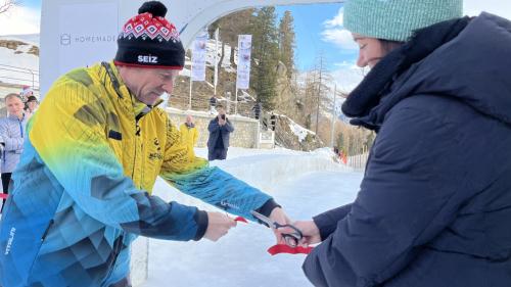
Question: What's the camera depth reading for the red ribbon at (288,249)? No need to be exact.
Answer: 8 feet

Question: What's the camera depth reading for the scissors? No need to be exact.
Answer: 8 feet

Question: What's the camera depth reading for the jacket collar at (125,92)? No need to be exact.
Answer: 7 feet

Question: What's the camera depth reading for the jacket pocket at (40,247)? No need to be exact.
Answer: 7 feet

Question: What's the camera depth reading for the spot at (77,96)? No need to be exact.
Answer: 7 feet

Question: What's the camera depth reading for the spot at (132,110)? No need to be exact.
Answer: 7 feet

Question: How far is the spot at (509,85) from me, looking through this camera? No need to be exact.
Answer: 5 feet

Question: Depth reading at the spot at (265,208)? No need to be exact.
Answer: 8 feet

